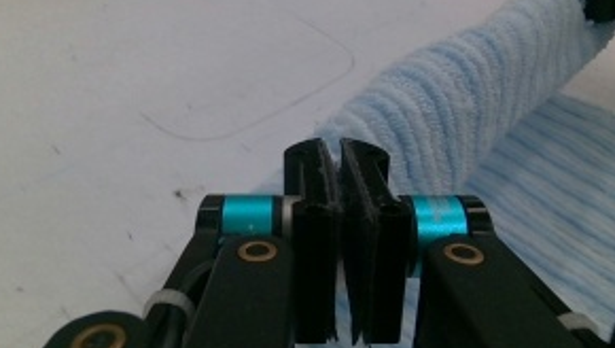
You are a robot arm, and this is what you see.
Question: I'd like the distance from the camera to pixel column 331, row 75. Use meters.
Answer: 0.277 meters

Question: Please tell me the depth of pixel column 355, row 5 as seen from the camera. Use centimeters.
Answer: 35.5 centimeters

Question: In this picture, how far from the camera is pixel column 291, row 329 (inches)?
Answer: 2.4 inches

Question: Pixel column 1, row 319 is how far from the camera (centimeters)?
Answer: 14.0 centimeters

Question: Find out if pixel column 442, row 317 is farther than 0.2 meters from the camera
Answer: No

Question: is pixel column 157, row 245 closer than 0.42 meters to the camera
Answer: Yes

